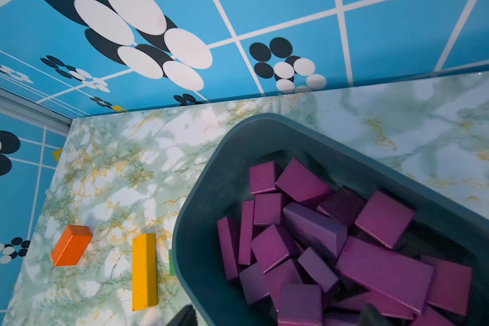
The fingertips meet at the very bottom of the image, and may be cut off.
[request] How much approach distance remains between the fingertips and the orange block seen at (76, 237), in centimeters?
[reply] ~21.8 centimeters
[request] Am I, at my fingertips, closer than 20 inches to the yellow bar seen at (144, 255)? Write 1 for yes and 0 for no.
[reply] 1
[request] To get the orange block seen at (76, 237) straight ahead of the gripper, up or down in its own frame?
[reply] down
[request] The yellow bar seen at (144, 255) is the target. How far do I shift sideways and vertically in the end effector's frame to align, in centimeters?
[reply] left 17.1 centimeters, down 11.3 centimeters
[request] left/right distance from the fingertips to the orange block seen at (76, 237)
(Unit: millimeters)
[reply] left 315 millimeters
